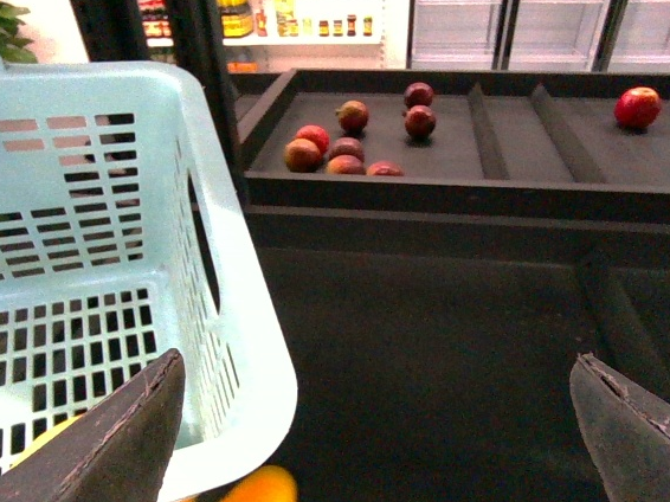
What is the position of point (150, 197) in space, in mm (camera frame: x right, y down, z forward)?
(-148, -43, 380)

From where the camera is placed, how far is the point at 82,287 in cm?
41.2

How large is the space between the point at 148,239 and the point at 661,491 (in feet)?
1.32

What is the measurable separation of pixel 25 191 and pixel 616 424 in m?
0.39

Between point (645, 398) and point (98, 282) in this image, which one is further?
point (98, 282)

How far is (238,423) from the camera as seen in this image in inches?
6.89

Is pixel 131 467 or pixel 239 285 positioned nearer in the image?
pixel 131 467

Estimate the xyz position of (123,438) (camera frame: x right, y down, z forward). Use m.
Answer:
(-0.034, 0.030, 0.075)

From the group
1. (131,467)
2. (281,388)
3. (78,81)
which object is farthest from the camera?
(78,81)

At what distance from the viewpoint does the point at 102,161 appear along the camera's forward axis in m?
0.35

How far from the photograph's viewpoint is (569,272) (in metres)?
0.76

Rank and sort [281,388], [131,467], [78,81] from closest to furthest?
[131,467] < [281,388] < [78,81]

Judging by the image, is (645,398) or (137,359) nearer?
(645,398)

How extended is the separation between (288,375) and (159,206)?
24.8 centimetres

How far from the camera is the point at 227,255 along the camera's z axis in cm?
23.5

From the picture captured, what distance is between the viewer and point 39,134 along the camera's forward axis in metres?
0.32

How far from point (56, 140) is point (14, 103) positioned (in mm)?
33

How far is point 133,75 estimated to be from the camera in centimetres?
32.4

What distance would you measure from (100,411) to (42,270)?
38.3 centimetres

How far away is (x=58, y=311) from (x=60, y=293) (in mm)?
16

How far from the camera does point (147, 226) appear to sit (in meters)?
0.40

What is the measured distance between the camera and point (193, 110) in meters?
0.30

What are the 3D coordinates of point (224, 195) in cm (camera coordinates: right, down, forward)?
(-6.0, -3.0, 25.9)
